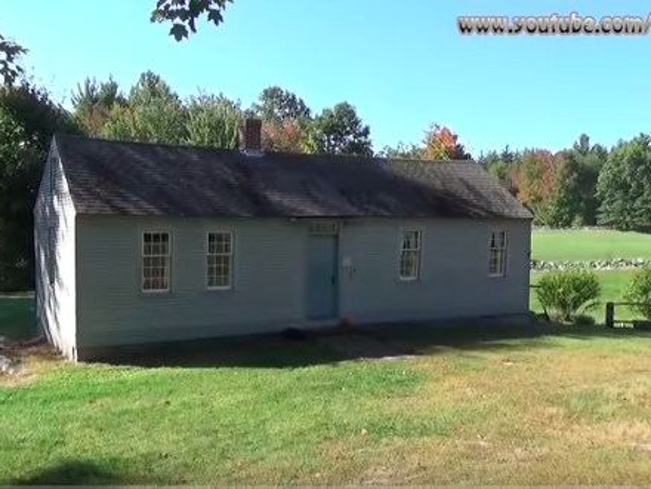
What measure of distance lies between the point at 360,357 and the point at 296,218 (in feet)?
13.7

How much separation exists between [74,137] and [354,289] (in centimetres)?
761

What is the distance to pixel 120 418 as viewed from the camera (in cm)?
1008

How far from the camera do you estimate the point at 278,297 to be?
17.9 meters

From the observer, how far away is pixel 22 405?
11236 mm

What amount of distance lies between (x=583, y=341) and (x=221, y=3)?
1512cm

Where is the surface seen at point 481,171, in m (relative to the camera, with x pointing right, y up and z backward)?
(4.91, 2.30, -23.82)

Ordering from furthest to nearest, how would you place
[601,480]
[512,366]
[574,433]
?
[512,366], [574,433], [601,480]

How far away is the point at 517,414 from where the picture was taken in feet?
33.2

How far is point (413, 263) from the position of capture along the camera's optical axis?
2013 cm

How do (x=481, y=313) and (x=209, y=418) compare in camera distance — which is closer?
(x=209, y=418)

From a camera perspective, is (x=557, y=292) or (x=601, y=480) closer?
(x=601, y=480)

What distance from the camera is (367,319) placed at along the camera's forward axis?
1927 cm

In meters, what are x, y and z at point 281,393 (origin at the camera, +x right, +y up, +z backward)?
(-0.67, -2.28, -11.55)

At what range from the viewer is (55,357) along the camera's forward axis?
1553 centimetres

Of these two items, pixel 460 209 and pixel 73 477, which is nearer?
pixel 73 477

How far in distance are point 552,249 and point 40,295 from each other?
4771 centimetres

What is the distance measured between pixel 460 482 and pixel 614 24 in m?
4.48

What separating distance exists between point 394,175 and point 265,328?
655 cm

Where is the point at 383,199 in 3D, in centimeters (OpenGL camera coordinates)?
(155, 120, -2012)

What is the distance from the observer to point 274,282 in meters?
17.8

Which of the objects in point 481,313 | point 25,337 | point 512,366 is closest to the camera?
point 512,366

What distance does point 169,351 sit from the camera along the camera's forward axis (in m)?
15.8
